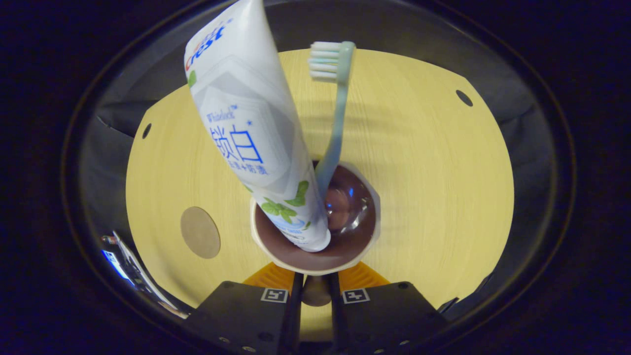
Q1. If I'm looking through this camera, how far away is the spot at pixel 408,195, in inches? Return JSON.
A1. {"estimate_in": 7.5}

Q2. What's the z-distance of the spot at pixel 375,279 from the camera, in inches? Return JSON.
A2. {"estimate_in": 3.3}

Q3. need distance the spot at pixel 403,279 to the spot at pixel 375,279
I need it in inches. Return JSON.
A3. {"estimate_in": 6.6}

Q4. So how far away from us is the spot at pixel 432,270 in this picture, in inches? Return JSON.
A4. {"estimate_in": 7.1}

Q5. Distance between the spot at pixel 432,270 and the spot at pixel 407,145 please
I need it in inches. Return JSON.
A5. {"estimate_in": 9.1}

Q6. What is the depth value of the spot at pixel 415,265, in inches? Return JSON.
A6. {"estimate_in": 7.2}

